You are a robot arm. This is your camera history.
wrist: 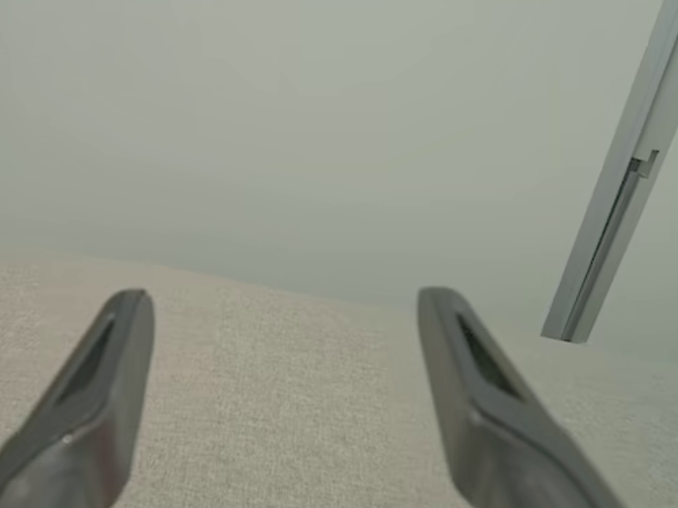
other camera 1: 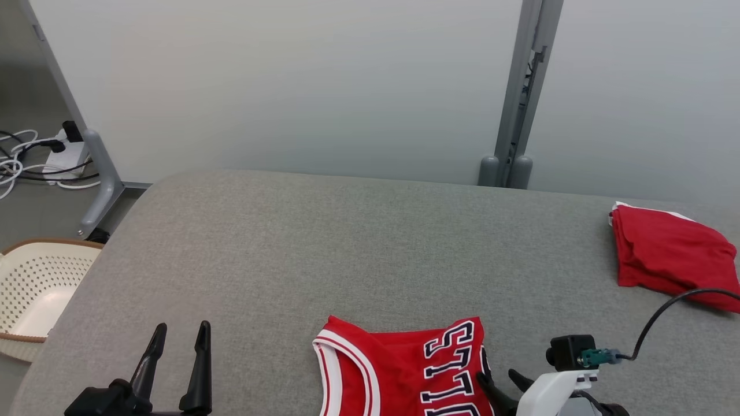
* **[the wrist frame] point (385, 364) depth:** 440 mm
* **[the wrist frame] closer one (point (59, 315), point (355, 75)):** Point (59, 315)
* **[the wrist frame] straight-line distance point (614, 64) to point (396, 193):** 281 mm
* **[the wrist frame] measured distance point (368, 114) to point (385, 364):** 401 mm
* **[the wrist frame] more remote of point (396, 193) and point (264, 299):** Point (396, 193)
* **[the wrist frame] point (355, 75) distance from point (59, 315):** 455 mm
